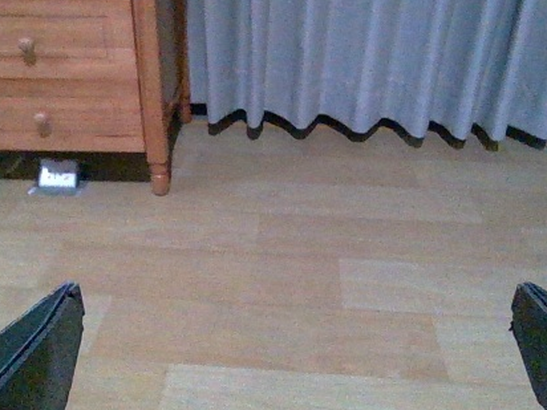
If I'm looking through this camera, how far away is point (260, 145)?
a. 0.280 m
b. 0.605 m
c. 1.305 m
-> c
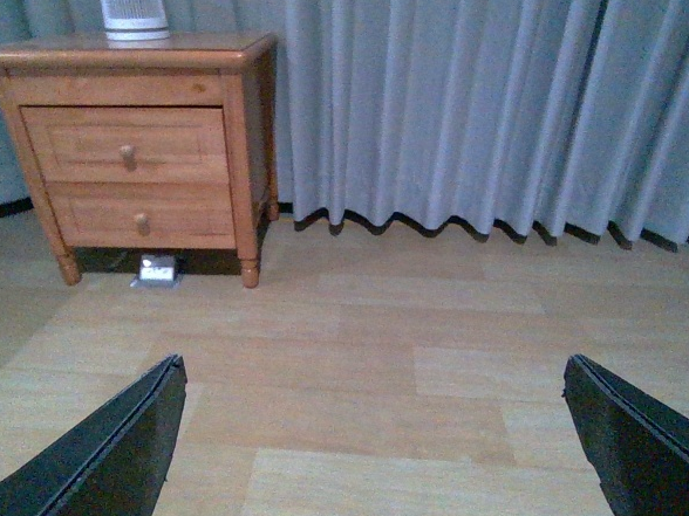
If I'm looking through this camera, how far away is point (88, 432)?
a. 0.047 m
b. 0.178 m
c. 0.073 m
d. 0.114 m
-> c
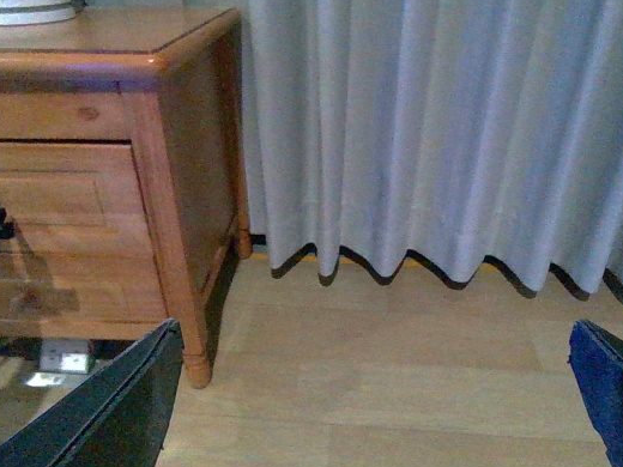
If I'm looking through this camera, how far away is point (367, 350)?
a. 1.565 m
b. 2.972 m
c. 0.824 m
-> c
